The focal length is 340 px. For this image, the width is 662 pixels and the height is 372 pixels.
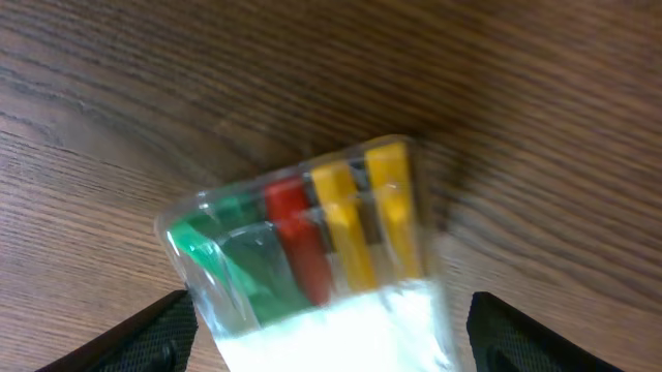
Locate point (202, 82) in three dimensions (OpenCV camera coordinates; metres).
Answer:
(-0.037, -0.030, 0.098)

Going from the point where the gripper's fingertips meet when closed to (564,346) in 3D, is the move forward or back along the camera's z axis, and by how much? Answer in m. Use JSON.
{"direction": "back", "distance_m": 0.032}

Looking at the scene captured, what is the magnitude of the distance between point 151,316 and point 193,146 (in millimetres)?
51

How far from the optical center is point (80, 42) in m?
0.094

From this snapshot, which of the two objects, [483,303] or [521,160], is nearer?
[483,303]

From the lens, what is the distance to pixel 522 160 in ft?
0.358

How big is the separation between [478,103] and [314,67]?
0.167 ft

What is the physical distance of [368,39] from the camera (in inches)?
3.77

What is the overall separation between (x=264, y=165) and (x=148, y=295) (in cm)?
6.6

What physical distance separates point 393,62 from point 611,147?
7.8cm

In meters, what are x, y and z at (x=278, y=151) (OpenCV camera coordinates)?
(-0.015, -0.010, 0.105)

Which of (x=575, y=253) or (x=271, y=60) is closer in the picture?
(x=271, y=60)

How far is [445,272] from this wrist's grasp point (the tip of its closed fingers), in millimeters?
51

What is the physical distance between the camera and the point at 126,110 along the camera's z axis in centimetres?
10.0

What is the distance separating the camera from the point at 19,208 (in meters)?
0.109

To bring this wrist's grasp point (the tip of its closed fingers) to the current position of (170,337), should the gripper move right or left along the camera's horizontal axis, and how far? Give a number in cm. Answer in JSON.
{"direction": "left", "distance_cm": 3.8}

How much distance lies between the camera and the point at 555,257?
12.2cm

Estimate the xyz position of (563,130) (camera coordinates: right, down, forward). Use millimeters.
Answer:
(75, -17, 106)

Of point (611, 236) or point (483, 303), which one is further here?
point (611, 236)

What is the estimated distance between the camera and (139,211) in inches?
4.36

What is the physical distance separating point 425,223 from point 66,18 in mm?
123

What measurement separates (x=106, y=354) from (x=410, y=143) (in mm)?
91

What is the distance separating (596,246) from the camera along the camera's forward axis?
12.1 cm

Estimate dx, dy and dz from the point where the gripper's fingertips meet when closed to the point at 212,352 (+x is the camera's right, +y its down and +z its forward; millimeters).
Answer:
(-45, 31, 36)

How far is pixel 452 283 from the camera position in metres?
0.124
